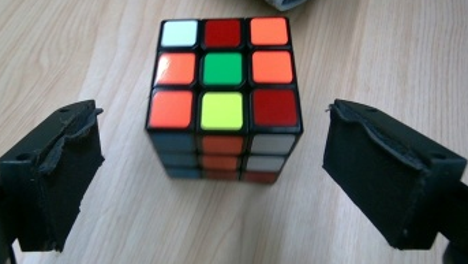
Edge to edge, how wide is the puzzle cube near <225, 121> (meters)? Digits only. 0.054
